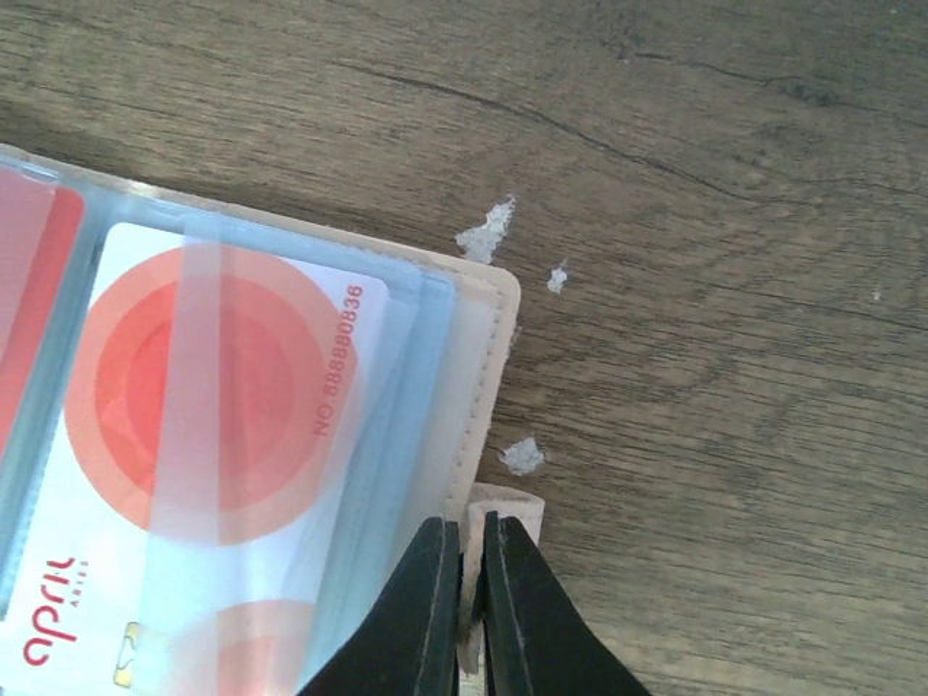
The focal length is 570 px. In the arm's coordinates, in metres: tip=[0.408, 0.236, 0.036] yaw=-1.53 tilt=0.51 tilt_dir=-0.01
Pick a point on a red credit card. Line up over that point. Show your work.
Red credit card: pixel (36, 245)
Where the gripper would land: (470, 552)
Gap right in the image ~ -0.078 m
Gap up in the image ~ 0.053 m
Image right, in the arm's axes = (cos(yaw), sin(yaw)) = (cos(-1.53), sin(-1.53)) = (0.041, -0.999)
Image up, in the arm's axes = (-sin(yaw), cos(yaw)) = (0.999, 0.041)
Move = gap right * image right + gap up * image up = -0.078 * (0.041, -0.999) + 0.053 * (0.999, 0.041) = (0.050, 0.080) m
Goal = tip + move = (0.408, 0.236) + (0.050, 0.080) = (0.458, 0.316) m
Length of the move = sqrt(0.050**2 + 0.080**2) = 0.094 m
Lined up already (within 0.02 m)? 0.094 >= 0.02, so no
